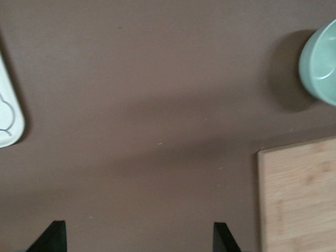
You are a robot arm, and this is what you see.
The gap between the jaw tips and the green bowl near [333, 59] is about 0.380 m.
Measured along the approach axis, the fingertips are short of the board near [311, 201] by 0.244 m.
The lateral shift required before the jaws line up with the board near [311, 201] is 0.271 m to the right.
